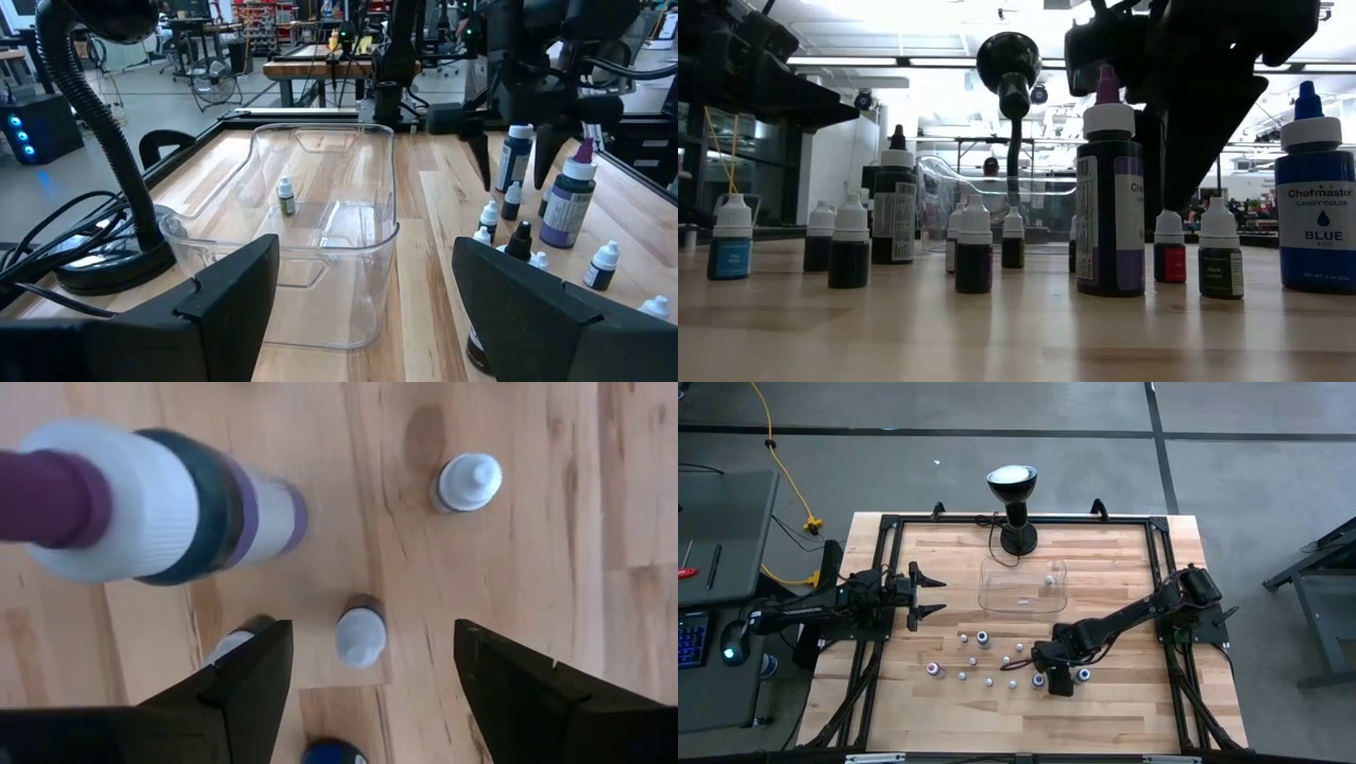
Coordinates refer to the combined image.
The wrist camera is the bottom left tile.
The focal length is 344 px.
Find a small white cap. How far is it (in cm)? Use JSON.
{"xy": [360, 634], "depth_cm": 11.7}
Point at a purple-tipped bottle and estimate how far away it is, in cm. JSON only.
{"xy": [148, 502], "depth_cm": 5.6}
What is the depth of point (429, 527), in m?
0.14
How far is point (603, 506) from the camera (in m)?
0.14
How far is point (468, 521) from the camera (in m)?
0.14
